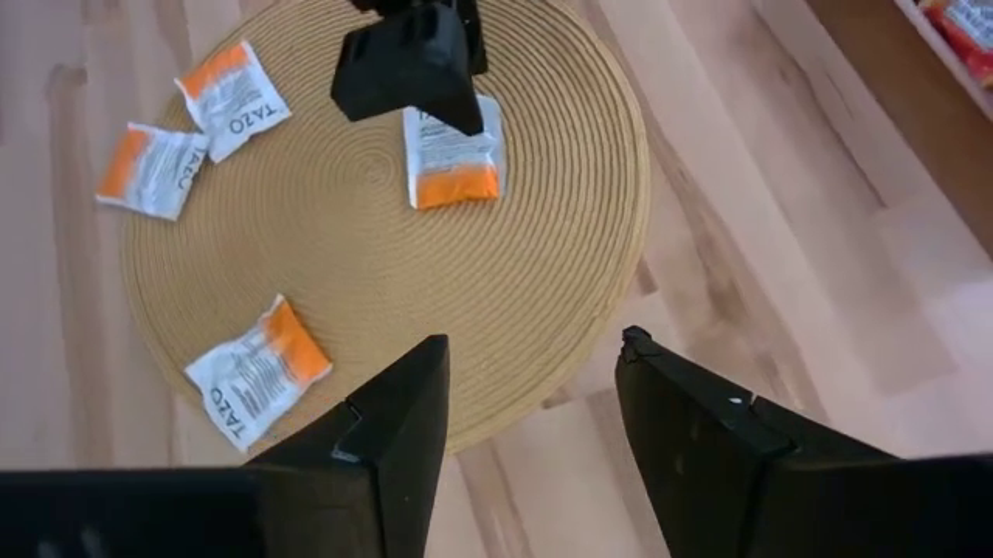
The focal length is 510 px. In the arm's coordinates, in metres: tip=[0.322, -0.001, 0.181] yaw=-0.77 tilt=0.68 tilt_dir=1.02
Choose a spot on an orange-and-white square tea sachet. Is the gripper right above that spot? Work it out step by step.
Orange-and-white square tea sachet: pixel (236, 106)
Where the gripper would land: (572, 406)
Offset right in the picture ≈ -0.231 m
Offset up in the picture ≈ 0.212 m
Picture right, in the arm's axes = (cos(yaw), sin(yaw)) = (cos(-0.77), sin(-0.77)) = (0.718, -0.696)
Picture up, in the arm's axes = (-sin(yaw), cos(yaw)) = (0.696, 0.718)
Move = offset right × picture right + offset up × picture up = -0.231 × (0.718, -0.696) + 0.212 × (0.696, 0.718) = (-0.018, 0.313) m
Target = tip + move = (0.322, -0.001) + (-0.018, 0.313) = (0.304, 0.312) m
Distance to move = √((-0.018)² + 0.313²) = 0.314 m
Lined up (within 0.02 m)? 0.314 ≥ 0.02, so no
